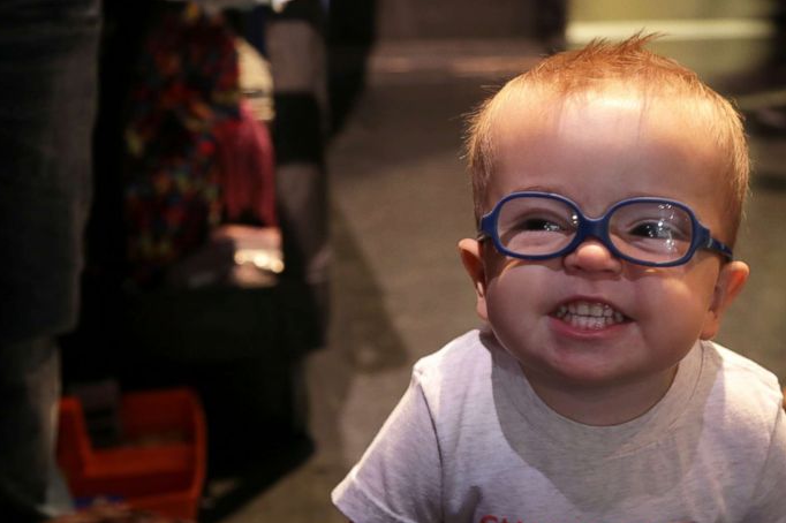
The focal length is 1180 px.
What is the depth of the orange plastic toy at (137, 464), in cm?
158.7
